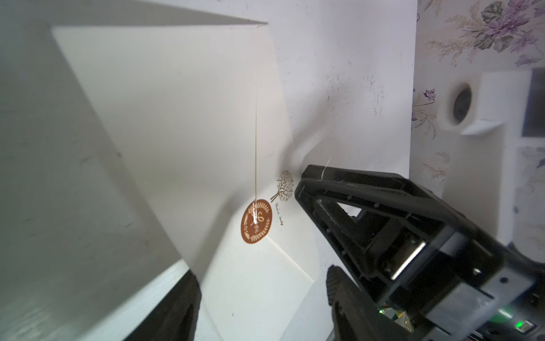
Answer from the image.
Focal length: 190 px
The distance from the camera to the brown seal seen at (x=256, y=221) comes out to 14 cm.
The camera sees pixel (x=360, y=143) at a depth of 24 cm.
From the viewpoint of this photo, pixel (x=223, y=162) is 11 cm away.
